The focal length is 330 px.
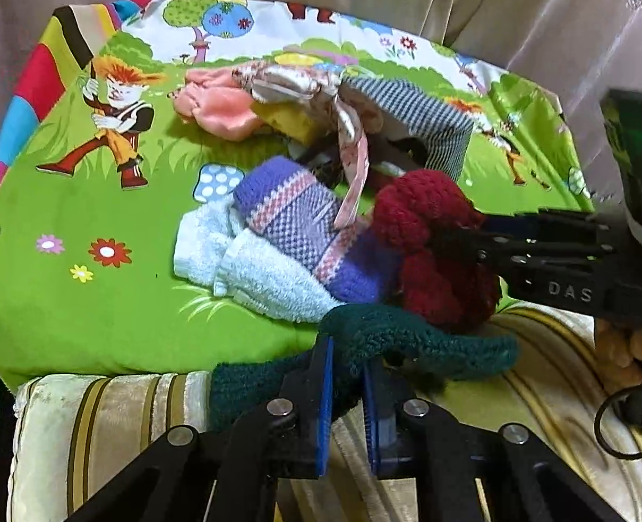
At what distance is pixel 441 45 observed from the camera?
632 millimetres

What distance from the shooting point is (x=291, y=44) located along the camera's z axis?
0.527 metres

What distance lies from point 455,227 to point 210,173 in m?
0.221

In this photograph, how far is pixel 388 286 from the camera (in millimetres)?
227

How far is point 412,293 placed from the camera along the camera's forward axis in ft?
0.632

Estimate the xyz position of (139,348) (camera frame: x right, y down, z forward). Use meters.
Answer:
(-0.119, 0.057, 0.185)

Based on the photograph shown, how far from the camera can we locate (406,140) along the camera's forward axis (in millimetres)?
286

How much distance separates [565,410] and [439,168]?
0.234 m

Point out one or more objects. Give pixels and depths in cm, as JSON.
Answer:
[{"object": "striped beige cushion", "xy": [100, 421], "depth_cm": 12.4}, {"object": "light blue towel", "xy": [254, 272], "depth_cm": 20.0}, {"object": "purple patterned knit", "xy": [297, 225], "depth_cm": 21.3}, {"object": "green cartoon sheet", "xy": [84, 272], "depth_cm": 19.0}, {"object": "pink cloth", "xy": [217, 108], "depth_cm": 29.4}]

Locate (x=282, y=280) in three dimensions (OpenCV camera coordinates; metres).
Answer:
(-0.024, 0.012, 0.200)

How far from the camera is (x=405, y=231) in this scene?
0.190m

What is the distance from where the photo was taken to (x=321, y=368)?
0.312 ft

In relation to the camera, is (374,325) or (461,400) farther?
(461,400)

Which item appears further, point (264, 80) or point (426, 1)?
point (426, 1)

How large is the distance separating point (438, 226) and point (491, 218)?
0.046 meters

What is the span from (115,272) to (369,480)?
211mm

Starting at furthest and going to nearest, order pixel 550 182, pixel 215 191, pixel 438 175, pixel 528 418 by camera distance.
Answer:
pixel 550 182, pixel 215 191, pixel 438 175, pixel 528 418

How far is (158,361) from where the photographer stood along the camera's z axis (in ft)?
0.611
